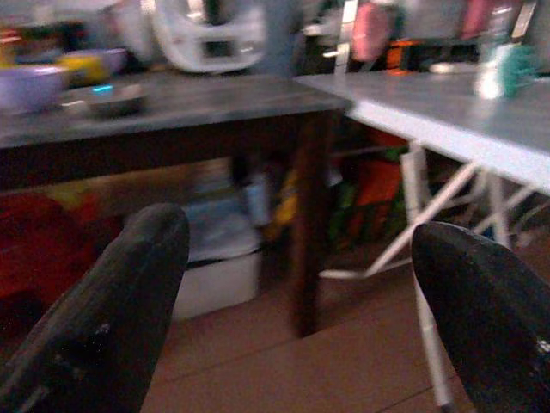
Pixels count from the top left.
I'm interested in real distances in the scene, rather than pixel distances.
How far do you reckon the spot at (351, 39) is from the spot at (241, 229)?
That's roughly 62.0 cm.
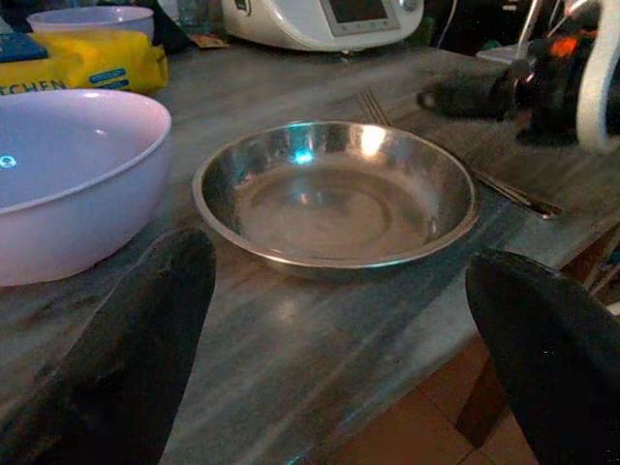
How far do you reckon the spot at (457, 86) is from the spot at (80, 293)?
That's roughly 24.1 cm.
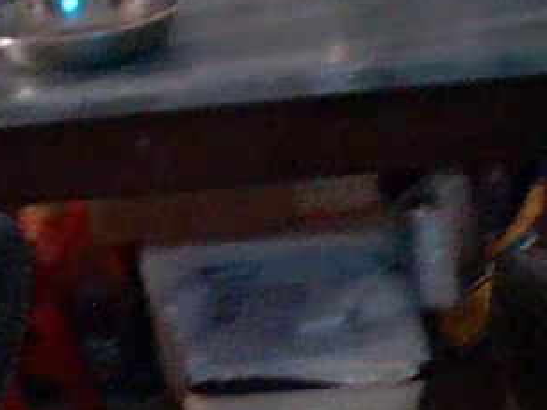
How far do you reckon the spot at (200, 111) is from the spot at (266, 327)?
That's roughly 52.0 cm.
